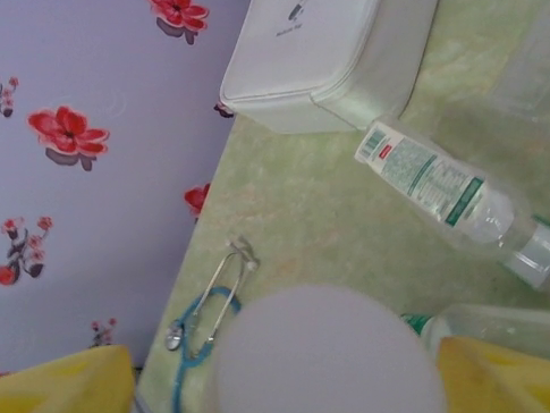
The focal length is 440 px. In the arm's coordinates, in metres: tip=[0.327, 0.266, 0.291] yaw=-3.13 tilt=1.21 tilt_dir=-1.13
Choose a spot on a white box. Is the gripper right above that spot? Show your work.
White box: pixel (329, 52)
Going straight down, the gripper lands at: (283, 363)
Gap right in the picture ≈ -0.109 m (measured parallel to the ground, though from here the point appears right of the landing spot)
Gap up in the picture ≈ 0.334 m
Picture right, in the arm's axes = (cos(yaw), sin(yaw)) = (cos(-3.13), sin(-3.13)) = (-1.000, -0.012)
Picture up, in the arm's axes = (-sin(yaw), cos(yaw)) = (0.012, -1.000)
Move = gap right × picture right + gap up × picture up = -0.109 × (-1.000, -0.012) + 0.334 × (0.012, -1.000) = (0.113, -0.333) m
Target = tip + move = (0.327, 0.266) + (0.113, -0.333) = (0.440, -0.067) m
Length of the move = √(0.113² + (-0.333)²) = 0.352 m
Lined up (within 0.02 m)? 0.352 ≥ 0.02, so no
